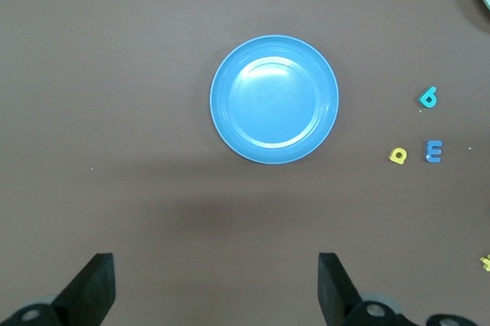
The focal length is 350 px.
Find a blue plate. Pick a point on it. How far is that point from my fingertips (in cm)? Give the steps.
Where the fingertips would meet: pixel (217, 260), depth ≈ 16.4 cm
Blue plate: pixel (275, 95), depth ≈ 54.4 cm
Ahead = object depth - fingertip depth = 54.4 - 16.4 = 38.0 cm
Right of the fingertips ≈ 6.7 cm
Down from the fingertips ≈ -11.7 cm
Distance = sqrt(ahead^2 + right^2 + down^2) = sqrt(38.0^2 + 6.7^2 + (-11.7)^2) = 40.3 cm
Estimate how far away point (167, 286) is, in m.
0.582
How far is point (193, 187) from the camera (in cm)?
56.5
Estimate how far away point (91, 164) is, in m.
0.555
